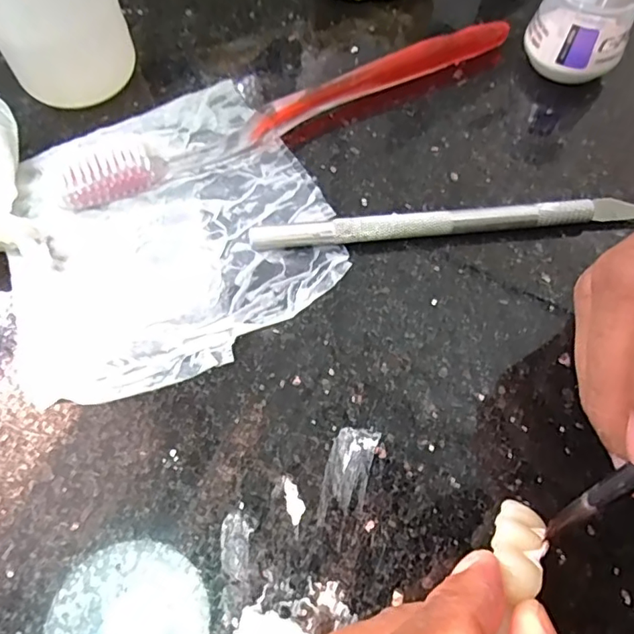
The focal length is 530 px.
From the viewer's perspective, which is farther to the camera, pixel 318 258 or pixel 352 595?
pixel 318 258

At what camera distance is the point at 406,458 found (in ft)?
0.490

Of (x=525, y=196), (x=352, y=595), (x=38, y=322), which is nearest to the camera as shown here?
(x=352, y=595)

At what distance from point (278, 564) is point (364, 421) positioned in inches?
1.76

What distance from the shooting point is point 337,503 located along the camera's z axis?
0.472ft

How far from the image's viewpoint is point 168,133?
0.679 feet

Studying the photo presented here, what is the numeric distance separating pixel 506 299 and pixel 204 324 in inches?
3.85

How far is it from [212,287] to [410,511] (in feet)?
0.302

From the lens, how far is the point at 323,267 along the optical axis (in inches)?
7.02

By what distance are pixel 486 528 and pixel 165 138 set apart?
0.575 ft

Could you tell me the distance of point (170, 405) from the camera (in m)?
0.157

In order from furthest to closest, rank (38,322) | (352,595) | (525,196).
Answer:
(525,196)
(38,322)
(352,595)

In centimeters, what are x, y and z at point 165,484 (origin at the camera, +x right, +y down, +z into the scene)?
(-4.2, 4.6, 14.6)

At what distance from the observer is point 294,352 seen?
16.4 cm

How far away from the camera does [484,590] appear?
0.109m

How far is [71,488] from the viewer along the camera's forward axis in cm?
14.6

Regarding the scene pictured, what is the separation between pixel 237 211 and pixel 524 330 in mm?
105

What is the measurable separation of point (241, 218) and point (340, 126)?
5.7 cm

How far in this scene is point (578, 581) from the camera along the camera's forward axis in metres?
0.135

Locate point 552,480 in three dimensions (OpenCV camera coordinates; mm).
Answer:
(65, 45, 145)

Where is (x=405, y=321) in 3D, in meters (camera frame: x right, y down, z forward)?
(0.028, 0.001, 0.169)

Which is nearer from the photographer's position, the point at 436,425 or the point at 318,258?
the point at 436,425
